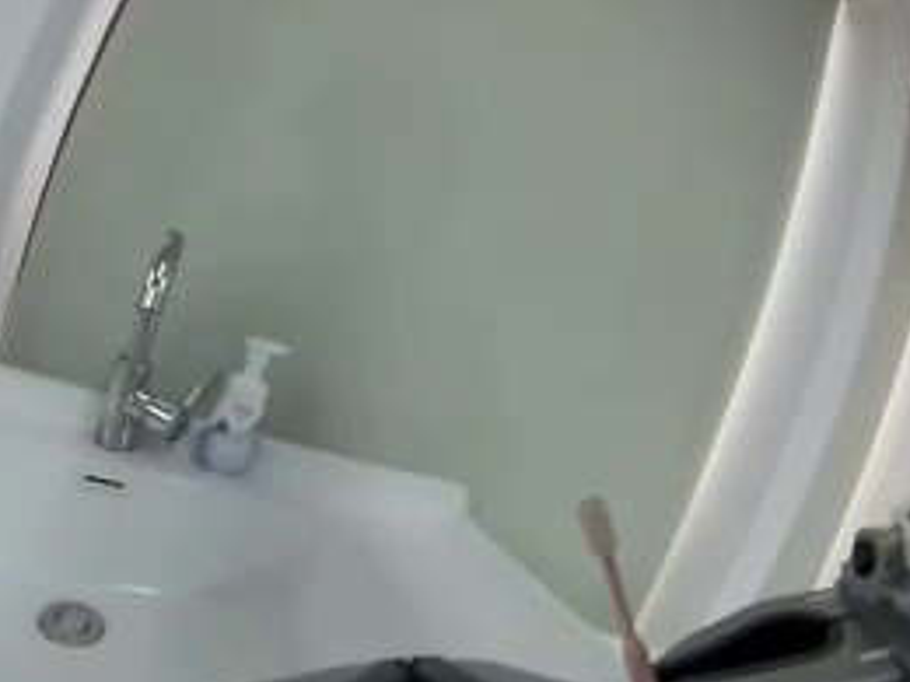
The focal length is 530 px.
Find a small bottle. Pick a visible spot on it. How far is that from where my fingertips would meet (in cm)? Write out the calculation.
Where the fingertips would meet: at (429, 657), depth ≈ 11.0 cm
Small bottle: at (225, 445), depth ≈ 60.1 cm
Ahead = object depth - fingertip depth = 60.1 - 11.0 = 49.1 cm
Right of the fingertips ≈ -20.4 cm
Down from the fingertips ≈ -1.8 cm
Total distance = √(ahead² + right² + down²) = √(49.1² + (-20.4)² + (-1.8)²) = 53.2 cm
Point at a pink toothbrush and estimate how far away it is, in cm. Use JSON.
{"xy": [600, 526], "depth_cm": 20.6}
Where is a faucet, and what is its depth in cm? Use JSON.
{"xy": [131, 414], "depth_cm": 56.2}
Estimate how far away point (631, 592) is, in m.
1.27
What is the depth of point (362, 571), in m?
0.59
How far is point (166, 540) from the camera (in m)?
0.56
